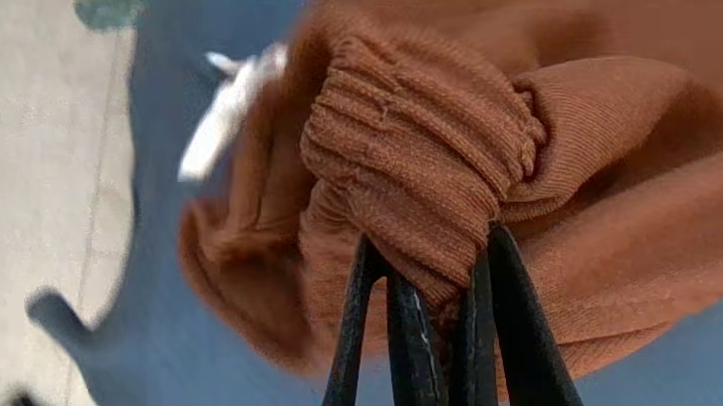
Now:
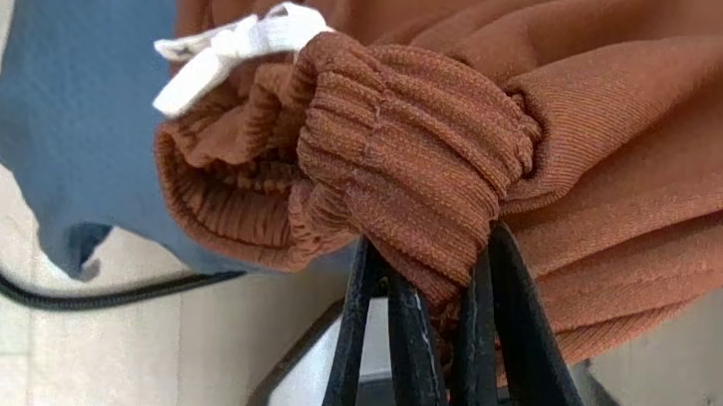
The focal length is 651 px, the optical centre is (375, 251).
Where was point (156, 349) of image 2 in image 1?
out of view
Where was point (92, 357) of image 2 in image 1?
out of view
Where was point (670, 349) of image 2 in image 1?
out of view
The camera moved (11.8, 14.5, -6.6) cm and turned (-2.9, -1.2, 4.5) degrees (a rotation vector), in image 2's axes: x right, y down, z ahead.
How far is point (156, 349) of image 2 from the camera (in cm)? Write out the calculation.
Same point in image 1: out of view, so can't triangulate
Depth by eye: about 94.4 cm
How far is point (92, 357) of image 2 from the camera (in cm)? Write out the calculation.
Same point in image 1: out of view, so can't triangulate
Depth by eye: about 91.8 cm
